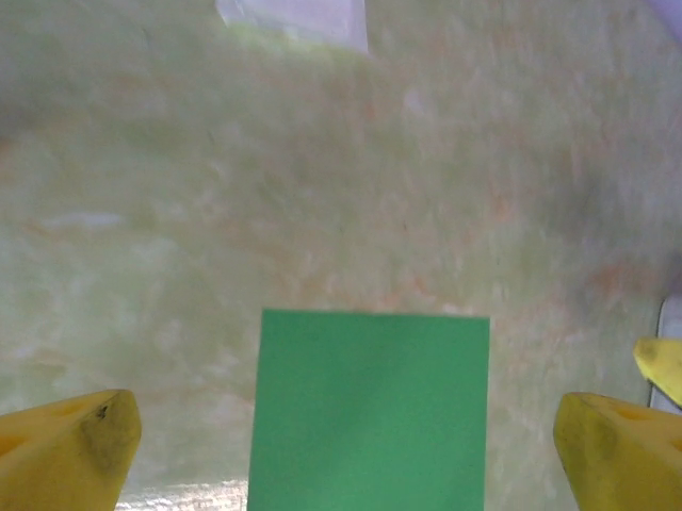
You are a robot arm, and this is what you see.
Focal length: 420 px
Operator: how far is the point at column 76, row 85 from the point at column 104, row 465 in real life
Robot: 16.2 cm
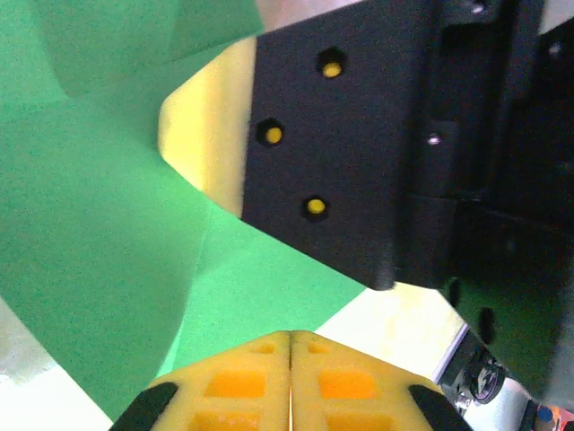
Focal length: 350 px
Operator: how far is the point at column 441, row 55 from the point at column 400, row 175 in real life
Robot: 2.7 cm
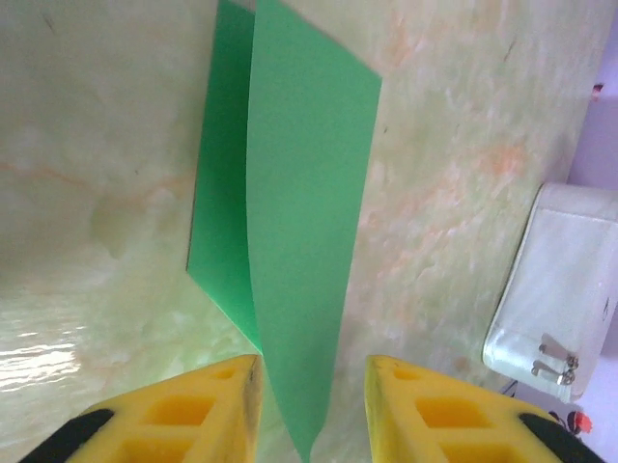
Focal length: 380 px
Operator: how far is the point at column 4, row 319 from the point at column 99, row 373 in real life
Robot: 3.6 cm
